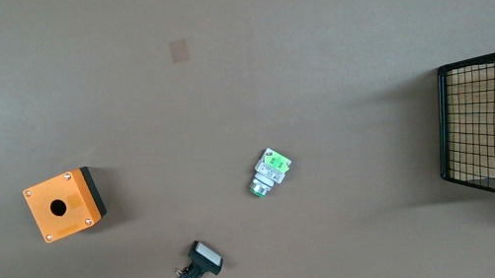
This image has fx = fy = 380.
width (the orange box) (millimeters):
88
the orange box z distance from camera (millimeters):
491
